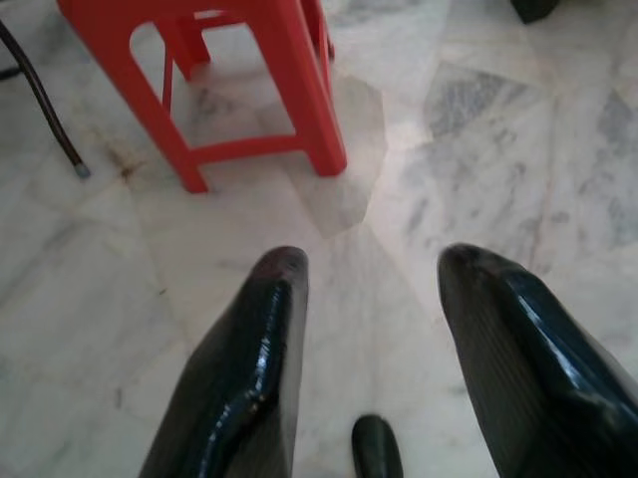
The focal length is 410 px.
Q: Depth of the spot at pixel (92, 161) from the viewer?
A: 94.7cm
Q: What is the true 3D distance from the spot at pixel (83, 426) to the spot at pixel (329, 294)?
A: 55.6cm
Q: camera to the spot at pixel (139, 97) distance pls
A: 61.0cm
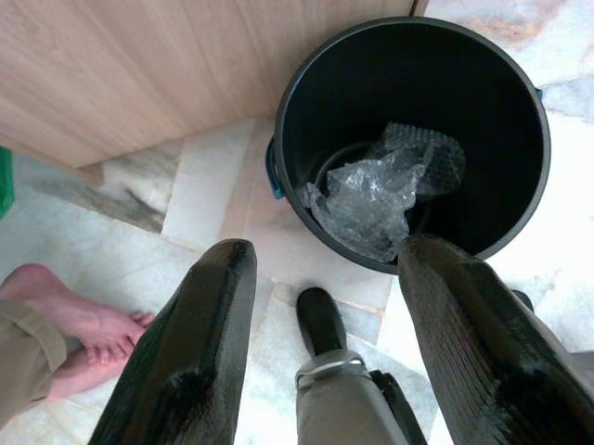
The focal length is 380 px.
Q: Depth of the bin at pixel (533, 112) from the viewer?
A: 40.2cm
Q: What is the true 3D distance from the spot at pixel (67, 66) to the spot at pixel (529, 253)?
A: 70.9cm
Q: camera to the spot at pixel (67, 66) distance pls
A: 38.7cm
